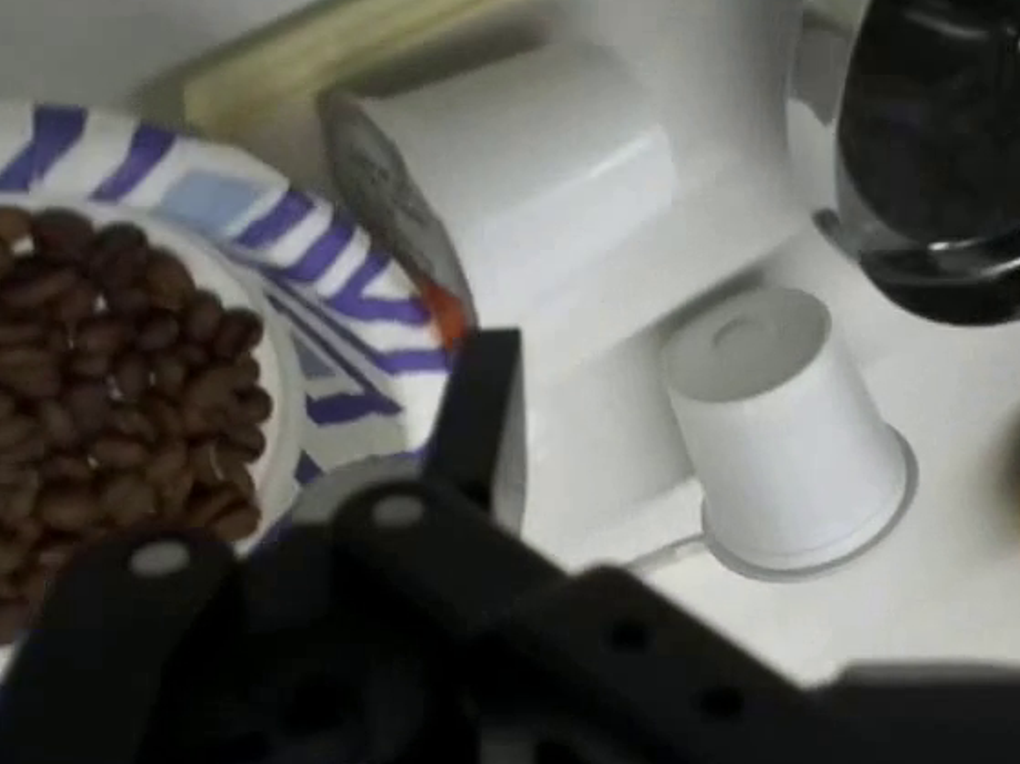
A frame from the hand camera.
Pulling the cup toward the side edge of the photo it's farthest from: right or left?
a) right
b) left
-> b
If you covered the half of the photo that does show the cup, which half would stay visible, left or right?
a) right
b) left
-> b
